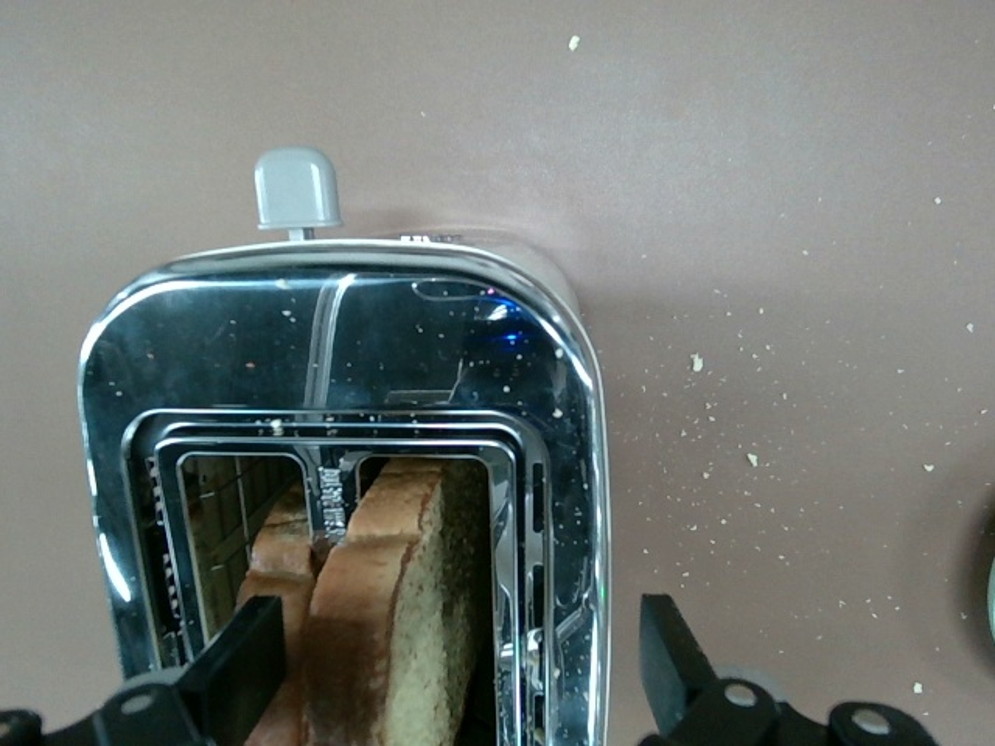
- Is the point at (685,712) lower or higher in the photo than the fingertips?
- In the photo, the point at (685,712) appears lower than the fingertips.
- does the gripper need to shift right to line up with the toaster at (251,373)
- no
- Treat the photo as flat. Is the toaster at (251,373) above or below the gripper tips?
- In the photo, the toaster at (251,373) is above the gripper tips.
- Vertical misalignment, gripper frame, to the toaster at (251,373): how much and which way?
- Measured in the wrist cam image, the toaster at (251,373)'s vertical distance from the end effector's aim line is 6 cm up.
